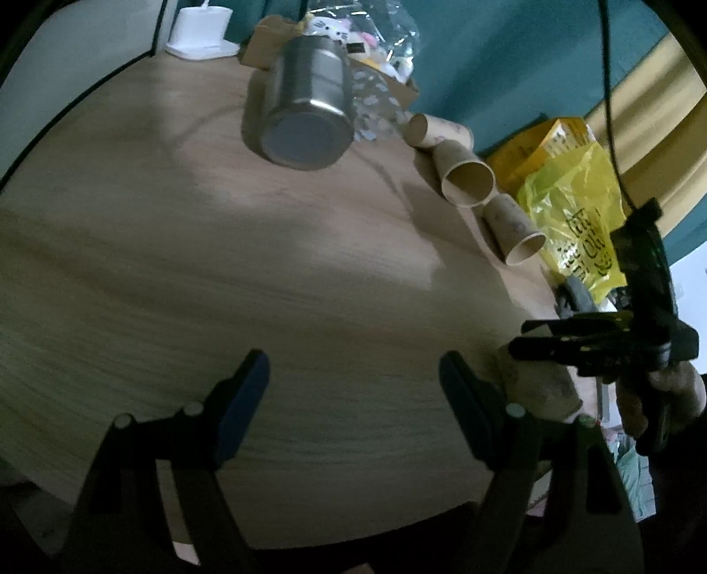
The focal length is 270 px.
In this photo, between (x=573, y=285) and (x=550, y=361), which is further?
(x=573, y=285)

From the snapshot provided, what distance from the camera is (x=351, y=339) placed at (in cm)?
17.0

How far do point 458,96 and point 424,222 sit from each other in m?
0.394

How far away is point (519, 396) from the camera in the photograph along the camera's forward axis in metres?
0.193

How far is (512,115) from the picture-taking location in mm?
426

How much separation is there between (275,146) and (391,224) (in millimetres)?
123

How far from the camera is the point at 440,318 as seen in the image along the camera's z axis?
21.8cm

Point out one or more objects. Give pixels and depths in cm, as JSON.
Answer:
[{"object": "yellow plastic bag", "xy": [574, 220], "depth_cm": 40.0}]

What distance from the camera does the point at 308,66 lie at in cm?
16.7

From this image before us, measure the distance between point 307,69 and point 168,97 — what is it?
16.0cm

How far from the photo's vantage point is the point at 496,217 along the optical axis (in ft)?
1.064

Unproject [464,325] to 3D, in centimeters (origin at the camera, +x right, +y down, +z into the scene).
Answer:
(10.3, 3.5, 23.1)

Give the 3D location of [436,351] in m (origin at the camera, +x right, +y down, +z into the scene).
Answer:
(0.066, 0.050, 0.200)

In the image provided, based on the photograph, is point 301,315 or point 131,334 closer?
point 131,334

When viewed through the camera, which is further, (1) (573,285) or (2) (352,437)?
(1) (573,285)

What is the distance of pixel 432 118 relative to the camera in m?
0.323

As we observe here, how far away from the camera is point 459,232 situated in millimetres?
300

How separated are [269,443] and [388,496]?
0.082m
